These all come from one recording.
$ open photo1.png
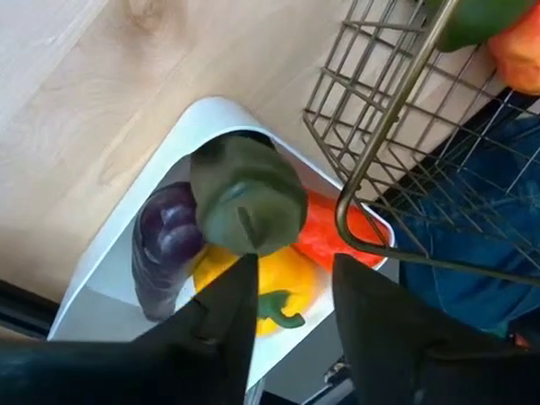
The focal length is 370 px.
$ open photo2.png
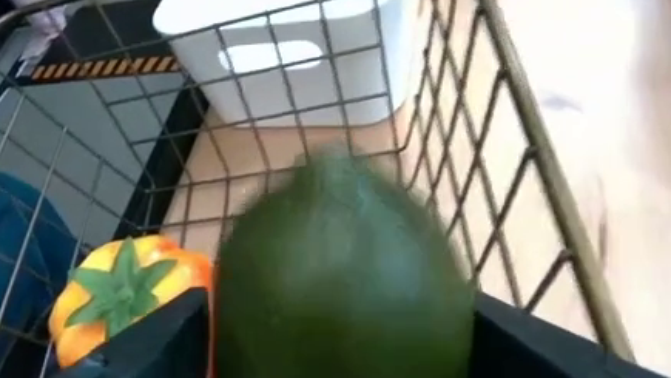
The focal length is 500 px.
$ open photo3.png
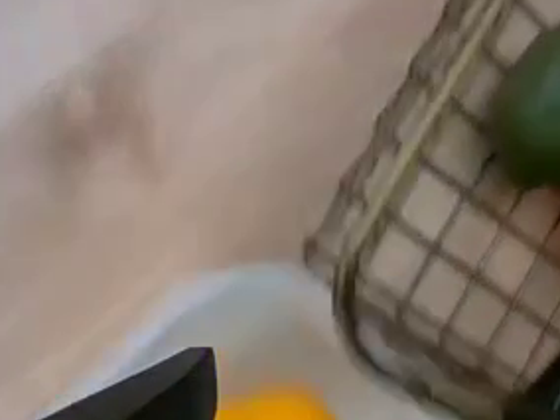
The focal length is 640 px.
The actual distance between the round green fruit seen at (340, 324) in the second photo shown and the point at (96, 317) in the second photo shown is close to 13.5 centimeters.
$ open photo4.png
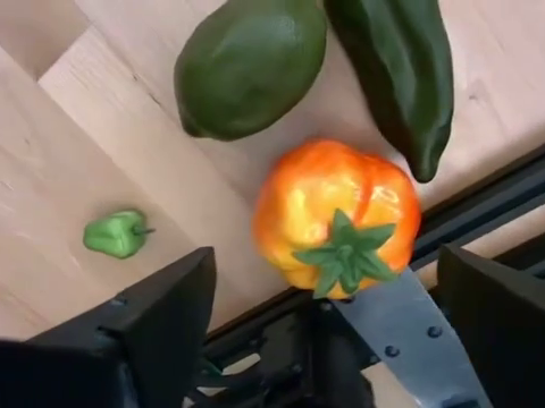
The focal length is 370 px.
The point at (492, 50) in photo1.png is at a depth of 24.5 centimeters.
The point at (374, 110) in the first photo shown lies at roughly 26.8 centimeters from the camera.
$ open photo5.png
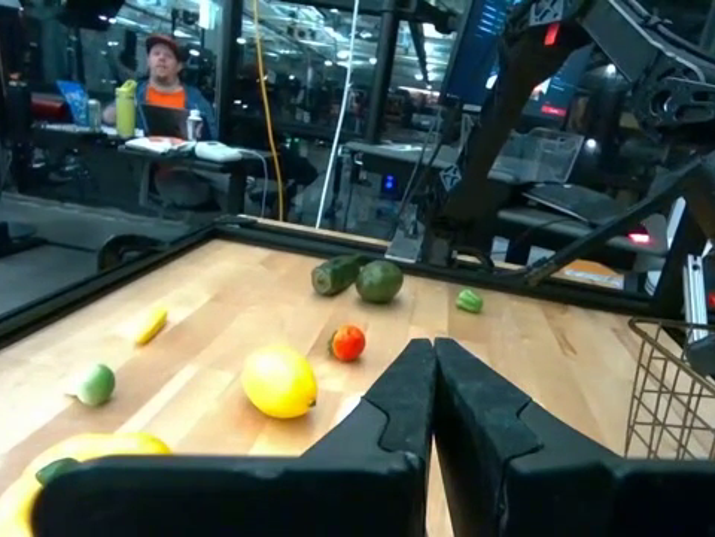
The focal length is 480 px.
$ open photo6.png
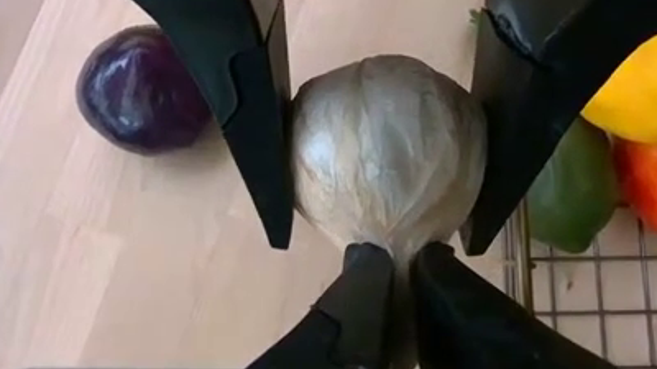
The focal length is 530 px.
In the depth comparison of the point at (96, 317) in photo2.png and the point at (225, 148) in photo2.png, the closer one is the point at (96, 317) in photo2.png.
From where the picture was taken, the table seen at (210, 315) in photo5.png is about 54.0 centimeters away.
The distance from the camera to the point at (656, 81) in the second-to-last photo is 35.4 centimeters.
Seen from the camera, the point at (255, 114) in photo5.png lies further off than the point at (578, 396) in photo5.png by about 286.1 centimeters.
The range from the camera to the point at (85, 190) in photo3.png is 24.2 centimeters.
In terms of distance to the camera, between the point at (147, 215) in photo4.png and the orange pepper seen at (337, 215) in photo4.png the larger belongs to the point at (147, 215) in photo4.png.
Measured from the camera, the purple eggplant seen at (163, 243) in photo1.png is 18.6 centimeters away.
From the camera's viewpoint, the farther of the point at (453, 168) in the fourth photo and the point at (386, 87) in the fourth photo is the point at (453, 168) in the fourth photo.
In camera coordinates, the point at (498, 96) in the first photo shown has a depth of 29.1 centimeters.
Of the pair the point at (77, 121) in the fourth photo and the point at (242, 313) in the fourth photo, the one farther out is the point at (242, 313) in the fourth photo.
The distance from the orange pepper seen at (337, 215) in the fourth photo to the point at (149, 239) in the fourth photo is 14.0 centimeters.
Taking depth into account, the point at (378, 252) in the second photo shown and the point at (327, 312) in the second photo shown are 1.2 centimeters apart.
